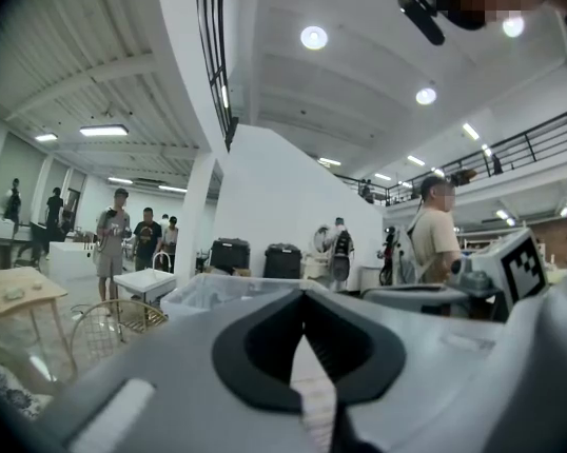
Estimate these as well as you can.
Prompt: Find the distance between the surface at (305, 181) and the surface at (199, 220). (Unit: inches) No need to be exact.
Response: Around 91 inches.

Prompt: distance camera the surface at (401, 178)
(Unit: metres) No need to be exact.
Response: I'd estimate 8.11 metres.

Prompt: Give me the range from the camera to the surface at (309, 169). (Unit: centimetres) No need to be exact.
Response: Depth: 353 centimetres.

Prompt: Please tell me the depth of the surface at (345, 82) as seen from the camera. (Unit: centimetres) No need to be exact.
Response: I'd say 365 centimetres.

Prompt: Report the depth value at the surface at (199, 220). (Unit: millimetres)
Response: Roughly 2265 millimetres.

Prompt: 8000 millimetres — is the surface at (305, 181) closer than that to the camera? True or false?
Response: true

